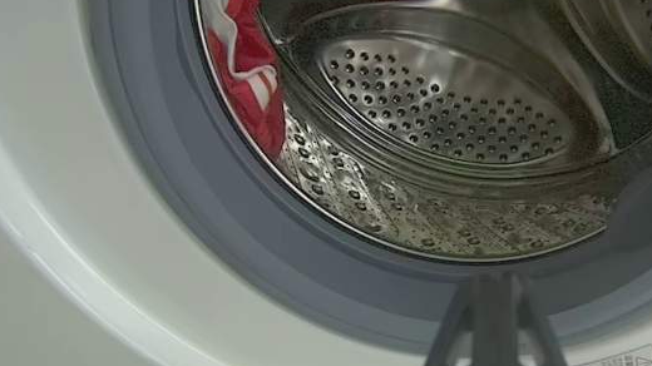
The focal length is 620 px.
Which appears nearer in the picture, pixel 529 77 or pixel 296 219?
pixel 296 219

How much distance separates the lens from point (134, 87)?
0.338 m

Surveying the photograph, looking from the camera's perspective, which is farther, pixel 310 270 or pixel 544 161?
pixel 544 161

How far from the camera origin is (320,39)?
0.734 m

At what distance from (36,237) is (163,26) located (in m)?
0.137

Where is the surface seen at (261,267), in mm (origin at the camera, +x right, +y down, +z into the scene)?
(-35, 48, 369)

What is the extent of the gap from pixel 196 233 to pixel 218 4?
0.146m

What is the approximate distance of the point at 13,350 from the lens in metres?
0.433

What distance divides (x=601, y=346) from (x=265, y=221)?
0.699ft

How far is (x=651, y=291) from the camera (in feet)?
0.994

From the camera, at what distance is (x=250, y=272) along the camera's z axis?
0.372m

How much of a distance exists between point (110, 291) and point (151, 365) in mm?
50

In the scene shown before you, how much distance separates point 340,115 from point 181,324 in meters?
0.397

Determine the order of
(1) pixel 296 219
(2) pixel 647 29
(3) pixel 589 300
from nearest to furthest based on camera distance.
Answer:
(3) pixel 589 300
(1) pixel 296 219
(2) pixel 647 29

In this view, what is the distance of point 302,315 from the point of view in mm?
379

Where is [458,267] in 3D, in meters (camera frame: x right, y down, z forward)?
(0.086, 0.056, 0.403)

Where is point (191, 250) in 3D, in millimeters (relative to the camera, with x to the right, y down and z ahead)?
(-73, 39, 380)

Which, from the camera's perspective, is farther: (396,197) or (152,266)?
(396,197)

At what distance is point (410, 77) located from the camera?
0.724m

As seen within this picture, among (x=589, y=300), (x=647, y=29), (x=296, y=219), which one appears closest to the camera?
(x=589, y=300)

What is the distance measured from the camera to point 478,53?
684mm

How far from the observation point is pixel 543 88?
2.219ft

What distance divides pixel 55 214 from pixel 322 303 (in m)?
0.151
